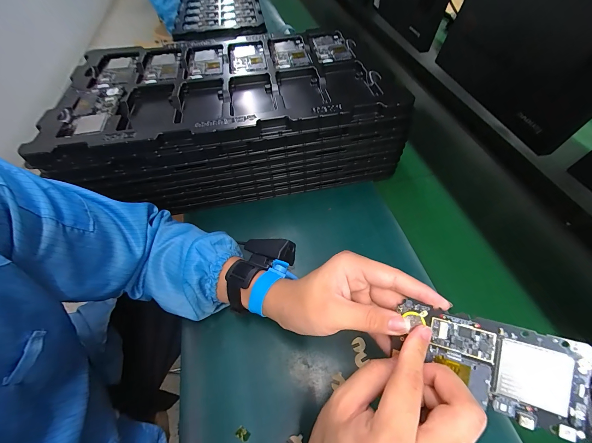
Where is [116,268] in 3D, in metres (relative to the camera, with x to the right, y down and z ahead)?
(-0.215, 0.057, 0.300)

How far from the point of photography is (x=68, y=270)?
0.806ft

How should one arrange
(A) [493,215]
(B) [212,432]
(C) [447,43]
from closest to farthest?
(B) [212,432], (A) [493,215], (C) [447,43]

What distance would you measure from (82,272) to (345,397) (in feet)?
0.930

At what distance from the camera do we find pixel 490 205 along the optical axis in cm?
55.1

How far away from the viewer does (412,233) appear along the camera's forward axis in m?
0.474

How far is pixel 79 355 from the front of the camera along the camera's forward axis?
0.282 m

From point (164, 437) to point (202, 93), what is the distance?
607mm

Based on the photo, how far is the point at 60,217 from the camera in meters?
0.236

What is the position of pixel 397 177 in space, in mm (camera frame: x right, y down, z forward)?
(198, -86, 485)

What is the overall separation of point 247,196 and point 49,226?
27.1cm

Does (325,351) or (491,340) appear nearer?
(491,340)

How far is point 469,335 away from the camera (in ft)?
0.665

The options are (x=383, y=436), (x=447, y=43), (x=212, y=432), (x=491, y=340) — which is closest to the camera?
(x=383, y=436)

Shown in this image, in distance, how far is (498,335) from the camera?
0.194m

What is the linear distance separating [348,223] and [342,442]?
0.305m

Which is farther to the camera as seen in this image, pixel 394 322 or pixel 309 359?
pixel 309 359

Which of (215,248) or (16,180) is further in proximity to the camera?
(215,248)

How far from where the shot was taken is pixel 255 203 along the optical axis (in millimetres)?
469

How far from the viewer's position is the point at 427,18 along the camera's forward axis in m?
0.673

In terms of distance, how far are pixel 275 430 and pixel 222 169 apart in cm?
35.0

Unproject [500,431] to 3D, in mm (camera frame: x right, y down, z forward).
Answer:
(218, 224, 266)

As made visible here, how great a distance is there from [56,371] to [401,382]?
31.6 cm
